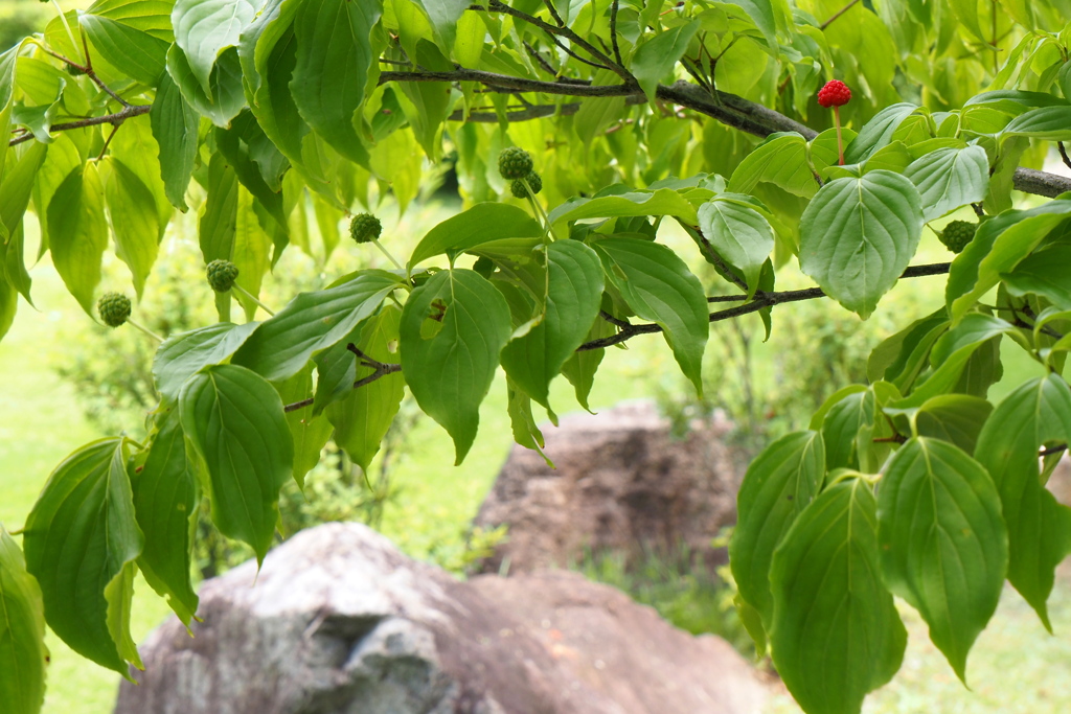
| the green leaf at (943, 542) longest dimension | 9.5 cm |
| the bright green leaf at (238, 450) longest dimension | 8.3 cm |
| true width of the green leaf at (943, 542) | 4.8 cm |
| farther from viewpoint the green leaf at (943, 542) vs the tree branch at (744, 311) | the tree branch |
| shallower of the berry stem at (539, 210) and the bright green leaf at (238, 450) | the bright green leaf |
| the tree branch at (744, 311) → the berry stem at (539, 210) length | 11.4 cm |
